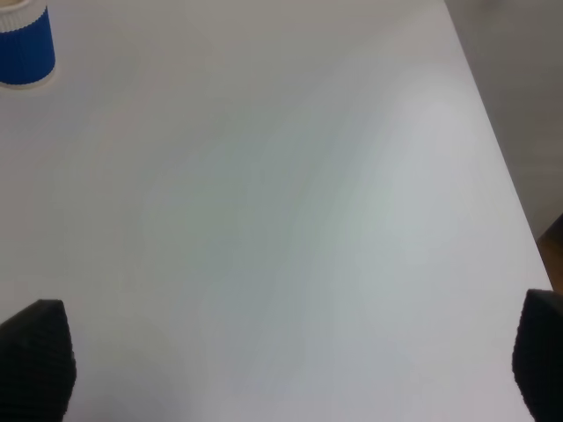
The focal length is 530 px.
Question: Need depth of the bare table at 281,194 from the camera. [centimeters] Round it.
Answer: about 40 centimeters

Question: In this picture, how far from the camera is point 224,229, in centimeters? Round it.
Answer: about 38 centimeters

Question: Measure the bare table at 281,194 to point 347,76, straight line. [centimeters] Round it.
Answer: about 17 centimeters

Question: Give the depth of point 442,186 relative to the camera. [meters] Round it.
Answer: about 0.44 meters

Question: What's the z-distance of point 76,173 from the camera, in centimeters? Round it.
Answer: about 38 centimeters

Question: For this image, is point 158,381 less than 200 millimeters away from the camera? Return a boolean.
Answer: false

